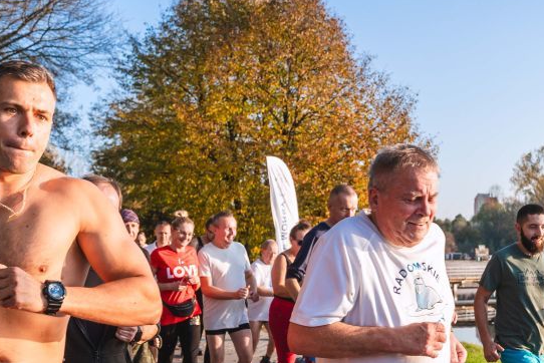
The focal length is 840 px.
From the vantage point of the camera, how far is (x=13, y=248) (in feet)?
10.2

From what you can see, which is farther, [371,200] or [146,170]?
[146,170]

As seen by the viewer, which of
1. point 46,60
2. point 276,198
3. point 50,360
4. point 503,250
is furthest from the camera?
point 46,60

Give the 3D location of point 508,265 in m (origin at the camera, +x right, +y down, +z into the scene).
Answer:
(1.79, 0.63, 6.24)

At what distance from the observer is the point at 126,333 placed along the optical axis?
14.0 feet

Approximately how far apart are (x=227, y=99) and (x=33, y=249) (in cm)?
2514

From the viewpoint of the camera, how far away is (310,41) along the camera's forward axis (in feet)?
96.3

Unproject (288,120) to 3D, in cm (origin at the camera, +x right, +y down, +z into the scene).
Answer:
(59, -202, 2876)

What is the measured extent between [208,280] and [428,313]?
6.20m

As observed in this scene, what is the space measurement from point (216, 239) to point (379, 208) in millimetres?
6356

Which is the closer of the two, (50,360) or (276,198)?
(50,360)

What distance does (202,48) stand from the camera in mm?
31802

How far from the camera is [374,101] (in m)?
29.7

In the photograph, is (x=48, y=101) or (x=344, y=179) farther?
(x=344, y=179)

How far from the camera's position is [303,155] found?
2771cm

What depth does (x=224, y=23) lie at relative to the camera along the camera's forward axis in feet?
106

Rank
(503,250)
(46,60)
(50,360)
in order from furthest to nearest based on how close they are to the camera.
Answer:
(46,60) → (503,250) → (50,360)

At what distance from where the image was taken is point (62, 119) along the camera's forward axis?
3520 cm

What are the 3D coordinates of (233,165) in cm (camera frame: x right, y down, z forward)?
(-124, -48, 2807)

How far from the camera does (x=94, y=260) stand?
3284 millimetres

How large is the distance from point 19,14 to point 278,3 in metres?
9.38

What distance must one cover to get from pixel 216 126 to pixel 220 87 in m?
1.36

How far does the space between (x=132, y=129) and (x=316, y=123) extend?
687 centimetres
